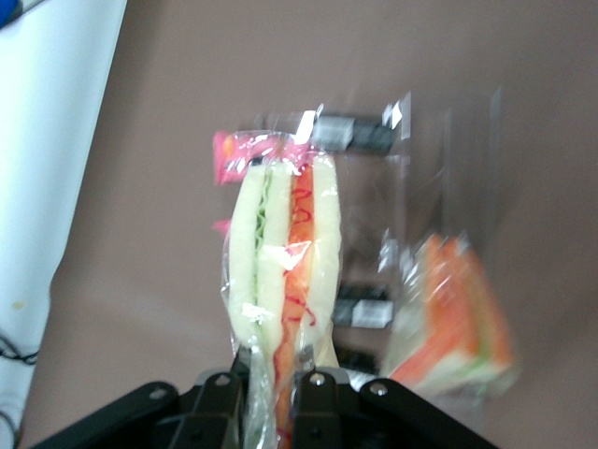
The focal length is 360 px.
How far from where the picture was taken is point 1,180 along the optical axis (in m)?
0.535

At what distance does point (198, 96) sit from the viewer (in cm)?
47.6

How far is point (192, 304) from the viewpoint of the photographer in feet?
1.764

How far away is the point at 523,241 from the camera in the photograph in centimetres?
44.8

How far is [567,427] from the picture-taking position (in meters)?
0.487

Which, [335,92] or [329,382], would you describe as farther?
[335,92]

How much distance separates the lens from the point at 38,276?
570mm

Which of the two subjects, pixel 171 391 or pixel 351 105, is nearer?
pixel 171 391

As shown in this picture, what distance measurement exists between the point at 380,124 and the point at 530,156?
23.6 cm

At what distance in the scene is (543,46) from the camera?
1.327 feet

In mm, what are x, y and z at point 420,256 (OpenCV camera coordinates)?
(101, 27, 308)

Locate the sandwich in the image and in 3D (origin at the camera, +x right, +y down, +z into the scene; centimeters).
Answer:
(284, 271), at (-0.8, 1.9, 14.7)

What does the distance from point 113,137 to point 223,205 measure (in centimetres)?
18.5

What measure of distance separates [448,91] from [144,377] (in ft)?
2.005

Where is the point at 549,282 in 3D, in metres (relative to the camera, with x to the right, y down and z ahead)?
(0.313, 0.072, 0.453)

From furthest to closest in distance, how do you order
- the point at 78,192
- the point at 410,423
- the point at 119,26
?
1. the point at 78,192
2. the point at 119,26
3. the point at 410,423

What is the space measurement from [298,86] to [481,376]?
372 millimetres

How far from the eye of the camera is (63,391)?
2.001 ft
